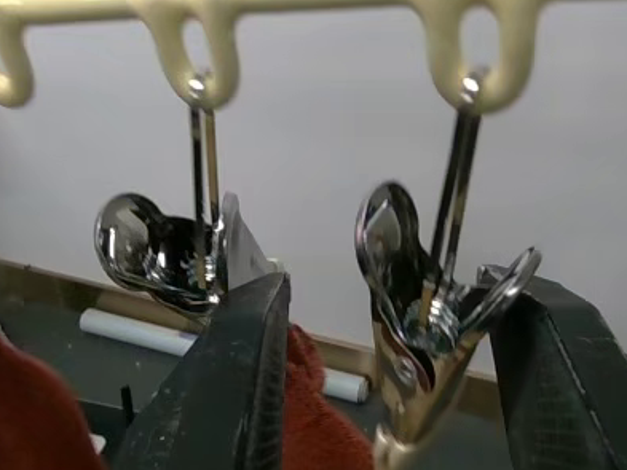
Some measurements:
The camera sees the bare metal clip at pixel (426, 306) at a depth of 10.2cm.
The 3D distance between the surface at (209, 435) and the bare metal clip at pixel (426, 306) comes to 4.8cm.
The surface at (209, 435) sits 6.5cm from the camera.
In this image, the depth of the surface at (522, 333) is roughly 8.6cm.
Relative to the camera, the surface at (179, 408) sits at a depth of 6.9cm.
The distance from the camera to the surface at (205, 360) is 7.5cm.
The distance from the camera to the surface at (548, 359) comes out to 7.7cm.
